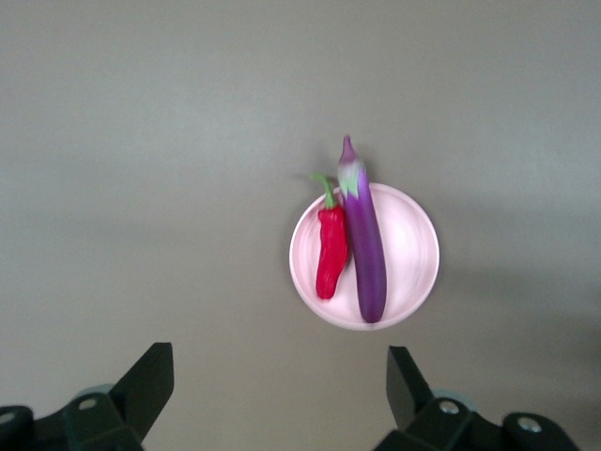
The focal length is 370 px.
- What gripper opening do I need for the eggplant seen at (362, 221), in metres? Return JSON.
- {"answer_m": 0.039}
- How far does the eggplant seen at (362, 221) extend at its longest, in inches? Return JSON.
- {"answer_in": 9.8}
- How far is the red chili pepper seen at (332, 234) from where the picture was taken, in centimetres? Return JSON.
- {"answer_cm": 47.5}
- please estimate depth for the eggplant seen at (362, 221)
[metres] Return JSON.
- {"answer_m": 0.453}
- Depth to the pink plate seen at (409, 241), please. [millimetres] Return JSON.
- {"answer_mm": 496}
